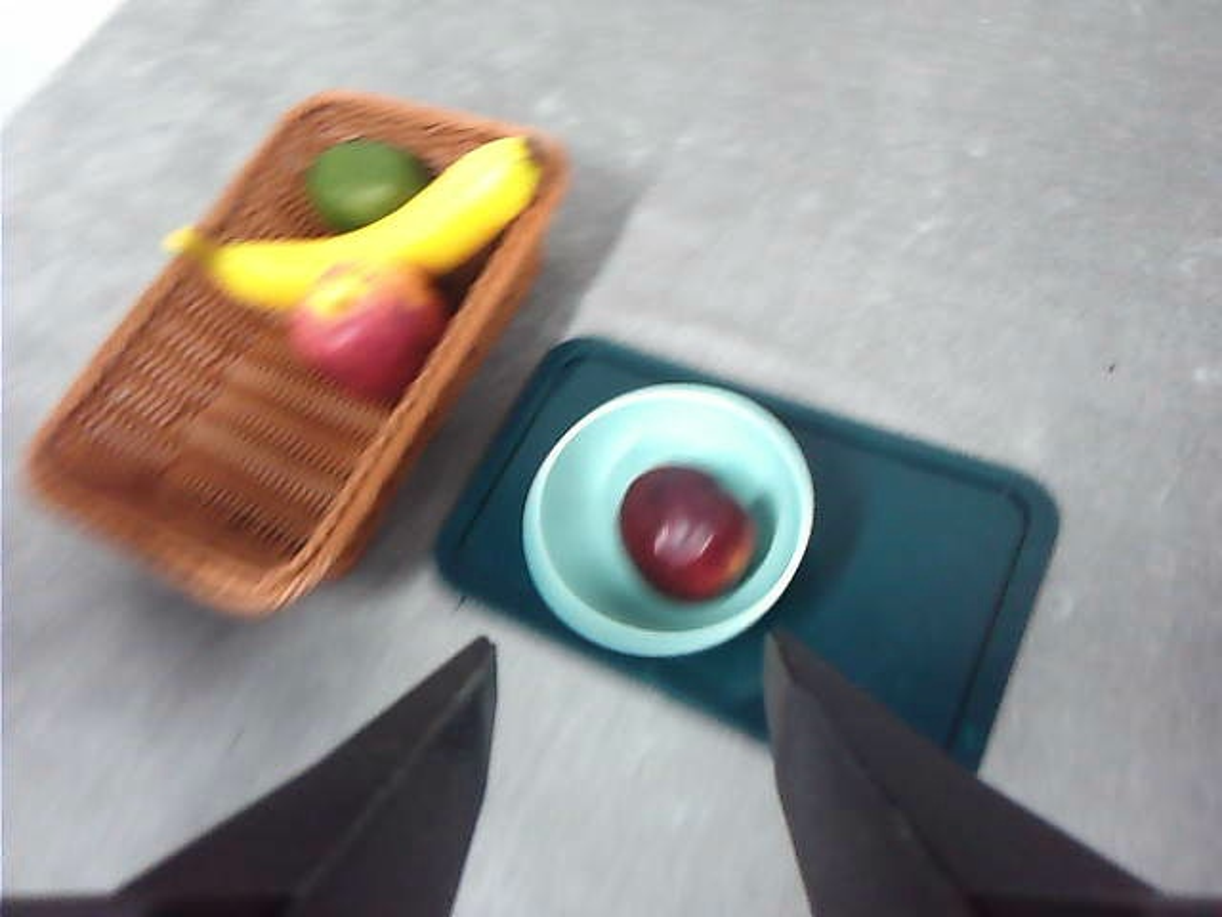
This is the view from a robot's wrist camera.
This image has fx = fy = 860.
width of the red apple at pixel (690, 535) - 63 millimetres.
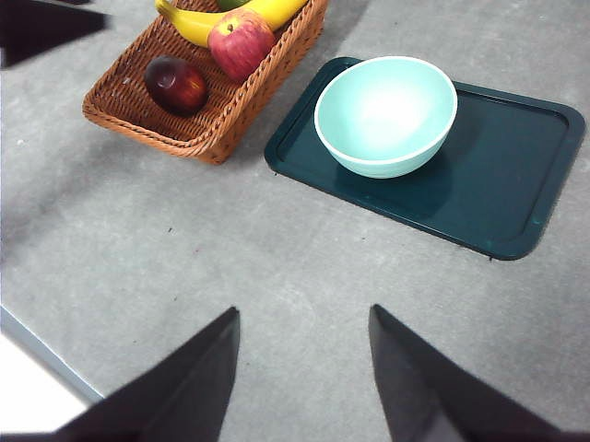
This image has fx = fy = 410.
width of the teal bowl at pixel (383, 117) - 120 millimetres.
